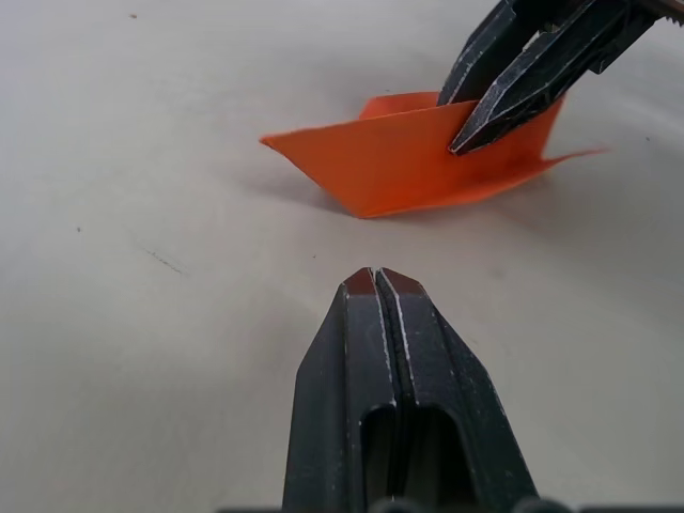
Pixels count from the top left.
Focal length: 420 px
How much distance separates the camera from the point at (326, 386)? (Unit: cm) Round it. Reply in plain English.
Looking through the camera, the point at (326, 386) is about 6 centimetres away.
What's the distance from my viewpoint to the paper airplane seen at (417, 160)? (Unit: cm) Round it. Reply in plain English.
The estimated depth of the paper airplane seen at (417, 160) from the camera is 17 centimetres.
Depth-wise, the point at (385, 296) or the point at (273, 276): which comes first? Reply in plain English.
Between the point at (385, 296) and the point at (273, 276), the one that comes first in depth is the point at (385, 296).
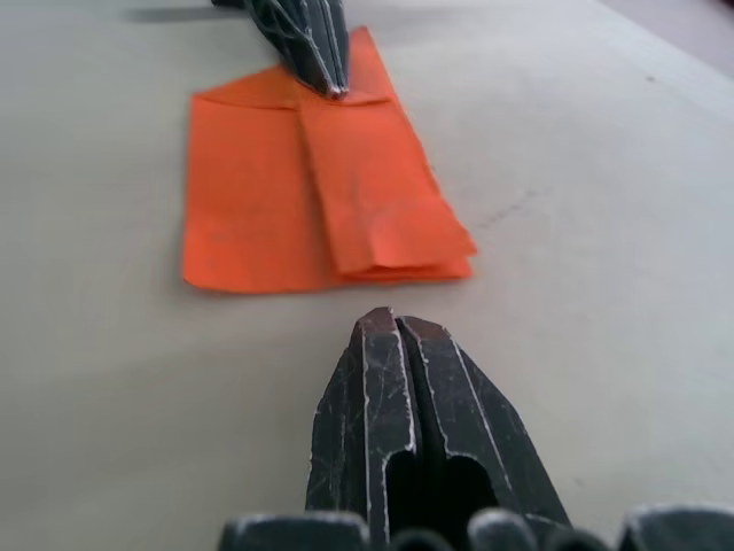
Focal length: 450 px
How much distance separates the camera from the paper seen at (309, 207)? (Unit: cm) Round it. Reply in plain English.
Looking through the camera, the paper seen at (309, 207) is about 13 centimetres away.
What's the distance from my viewpoint to the point at (535, 308)? (Unit: cm) Round it. Reply in plain English.
The estimated depth of the point at (535, 308) from the camera is 12 centimetres.
Depth-wise, the point at (406, 257) or the point at (165, 132): which comes first? Reply in plain English.
Between the point at (406, 257) and the point at (165, 132), the one that comes first in depth is the point at (406, 257).
